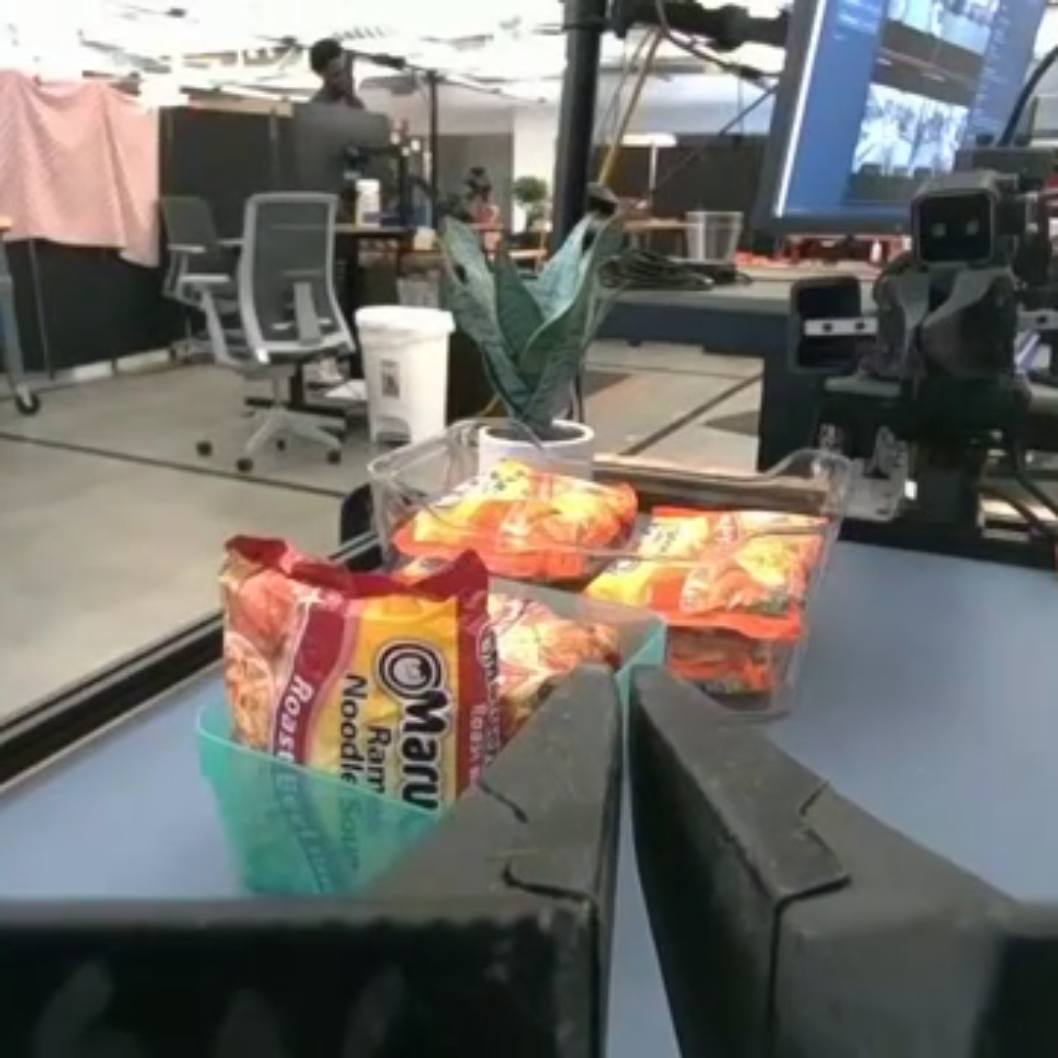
> Hauling the red-and-yellow packet at [357, 648] over to the potted plant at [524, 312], which side of the red-and-yellow packet at [357, 648] is the leading side, left or right?
right
> Standing equally far from each, which of the pink cloth at [54, 136] or the red-and-yellow packet at [357, 648] would call for the longer focal length to fill the shot?
the red-and-yellow packet
> With two side-by-side cameras at this spot, which would have the bigger pixel offset between views: the red-and-yellow packet at [357, 648] or the potted plant?
the red-and-yellow packet
> Of the statements the potted plant is nearer or the red-and-yellow packet at [357, 648] is nearer, regarding closeness to the lens, which one is an error?
the potted plant is nearer
> Would pulling the red-and-yellow packet at [357, 648] toward the potted plant mean dragging it to the left in the image?
no
> Suppose two copies of the pink cloth at [54, 136] slid sideways at the same speed in opposite directions. Which way, right or left, is the one that exits the photo last going?
right
